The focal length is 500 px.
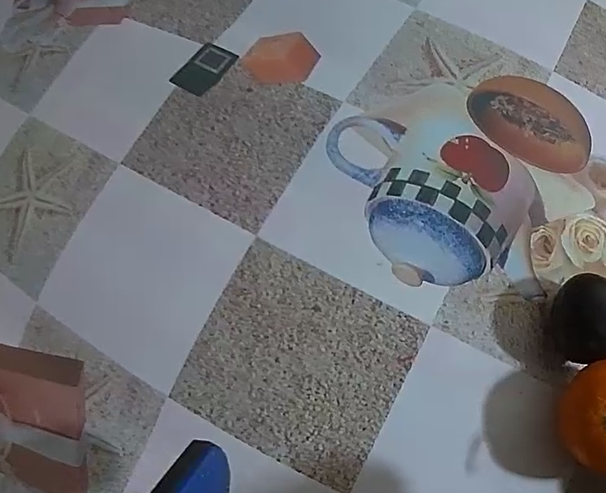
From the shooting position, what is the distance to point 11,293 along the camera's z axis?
0.172 metres

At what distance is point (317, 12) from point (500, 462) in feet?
0.632

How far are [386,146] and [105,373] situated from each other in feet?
0.419

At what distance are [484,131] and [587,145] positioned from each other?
0.044 metres

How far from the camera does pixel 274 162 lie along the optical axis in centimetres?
17.9

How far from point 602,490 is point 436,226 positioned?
11.1cm

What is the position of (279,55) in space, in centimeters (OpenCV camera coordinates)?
(-1.3, -7.8, 19.5)

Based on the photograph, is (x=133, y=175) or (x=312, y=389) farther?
(x=133, y=175)

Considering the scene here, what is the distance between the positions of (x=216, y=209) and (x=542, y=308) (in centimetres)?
11.9

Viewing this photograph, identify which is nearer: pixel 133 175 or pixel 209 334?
pixel 209 334

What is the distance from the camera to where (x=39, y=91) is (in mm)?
204

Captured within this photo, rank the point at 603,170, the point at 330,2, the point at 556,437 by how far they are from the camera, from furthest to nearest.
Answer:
the point at 330,2
the point at 603,170
the point at 556,437

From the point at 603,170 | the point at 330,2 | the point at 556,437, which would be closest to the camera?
the point at 556,437

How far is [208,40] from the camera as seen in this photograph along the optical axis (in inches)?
7.92

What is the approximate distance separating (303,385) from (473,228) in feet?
0.259

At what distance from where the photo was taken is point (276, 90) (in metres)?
0.188

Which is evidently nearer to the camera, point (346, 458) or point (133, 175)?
point (346, 458)

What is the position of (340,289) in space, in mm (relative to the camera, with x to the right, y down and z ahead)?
(12, 14, 162)

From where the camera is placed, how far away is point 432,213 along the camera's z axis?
0.547ft

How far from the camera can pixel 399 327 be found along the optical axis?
15.6cm

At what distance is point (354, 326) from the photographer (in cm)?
15.7

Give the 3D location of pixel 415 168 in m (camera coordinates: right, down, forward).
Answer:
(0.039, -0.028, 0.173)

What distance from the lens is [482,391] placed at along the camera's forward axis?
0.479 feet
